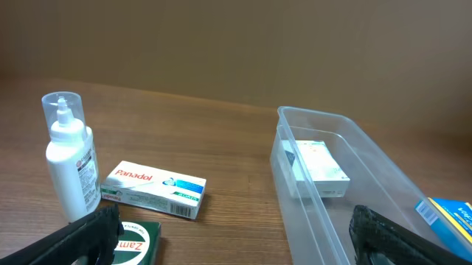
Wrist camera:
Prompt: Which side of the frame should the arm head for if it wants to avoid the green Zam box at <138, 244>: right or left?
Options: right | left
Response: right

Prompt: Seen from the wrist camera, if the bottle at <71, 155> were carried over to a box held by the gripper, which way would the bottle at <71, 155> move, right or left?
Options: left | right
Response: right

